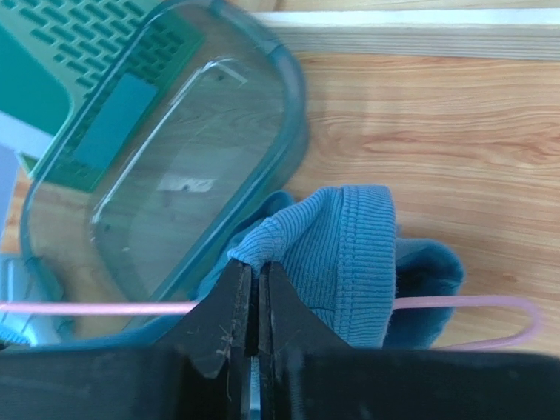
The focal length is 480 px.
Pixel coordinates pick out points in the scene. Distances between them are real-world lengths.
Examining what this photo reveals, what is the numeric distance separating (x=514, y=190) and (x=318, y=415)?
1.288 ft

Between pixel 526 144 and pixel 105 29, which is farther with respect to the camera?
pixel 105 29

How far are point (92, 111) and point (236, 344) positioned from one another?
1.689 ft

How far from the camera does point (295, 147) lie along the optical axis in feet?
1.487

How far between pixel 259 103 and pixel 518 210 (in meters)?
0.276

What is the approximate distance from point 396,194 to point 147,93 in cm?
31.5

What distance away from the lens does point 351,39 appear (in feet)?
1.448

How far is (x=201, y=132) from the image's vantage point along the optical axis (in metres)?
0.551

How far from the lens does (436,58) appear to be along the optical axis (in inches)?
16.99

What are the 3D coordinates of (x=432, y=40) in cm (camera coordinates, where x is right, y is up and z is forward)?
(12.7, 14.2, 40.4)

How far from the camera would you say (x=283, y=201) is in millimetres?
447

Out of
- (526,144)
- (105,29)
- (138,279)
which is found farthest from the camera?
(138,279)

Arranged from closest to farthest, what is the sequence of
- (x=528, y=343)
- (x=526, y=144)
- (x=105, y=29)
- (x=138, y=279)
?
(x=528, y=343) → (x=526, y=144) → (x=105, y=29) → (x=138, y=279)

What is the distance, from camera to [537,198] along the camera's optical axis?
37.2cm

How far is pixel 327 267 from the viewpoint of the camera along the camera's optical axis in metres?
0.149

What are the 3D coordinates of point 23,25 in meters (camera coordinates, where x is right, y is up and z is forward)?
(-0.243, 0.174, 0.439)

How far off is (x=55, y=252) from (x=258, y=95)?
0.359 m

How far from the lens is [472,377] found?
0.034 m

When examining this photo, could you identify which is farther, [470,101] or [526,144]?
[470,101]

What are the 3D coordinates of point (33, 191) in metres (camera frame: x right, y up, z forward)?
(-0.294, 0.022, 0.555)

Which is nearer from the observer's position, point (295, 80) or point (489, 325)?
point (489, 325)

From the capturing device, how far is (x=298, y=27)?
448mm

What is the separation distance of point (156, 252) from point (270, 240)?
43.5cm
